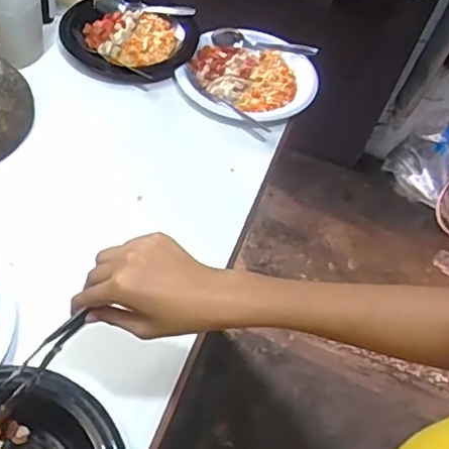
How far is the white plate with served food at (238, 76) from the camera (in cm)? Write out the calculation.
Endpoints: (183, 65), (310, 102)
Actual span ≈ 21.2 cm
Span in pixels = √((310 - 183)² + (102 - 65)²) = 132 px
Focal length ≈ 580 px
Depth = focal length × actual span / span in pixels = 580 × 21.2 / 132 = 93.2 cm
